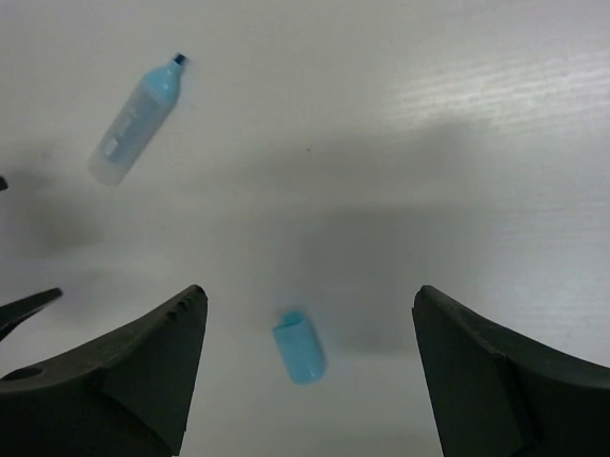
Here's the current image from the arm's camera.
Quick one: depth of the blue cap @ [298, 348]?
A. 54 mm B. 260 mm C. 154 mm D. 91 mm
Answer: B.
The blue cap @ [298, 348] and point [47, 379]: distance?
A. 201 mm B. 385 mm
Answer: A.
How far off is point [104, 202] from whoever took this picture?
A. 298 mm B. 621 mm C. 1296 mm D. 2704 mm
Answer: A.
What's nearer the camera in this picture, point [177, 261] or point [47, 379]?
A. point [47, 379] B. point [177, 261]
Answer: A.
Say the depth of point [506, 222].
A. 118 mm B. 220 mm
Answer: B.
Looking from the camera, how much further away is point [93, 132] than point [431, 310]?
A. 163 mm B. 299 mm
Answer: A.
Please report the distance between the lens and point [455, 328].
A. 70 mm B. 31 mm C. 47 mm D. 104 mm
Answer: D.
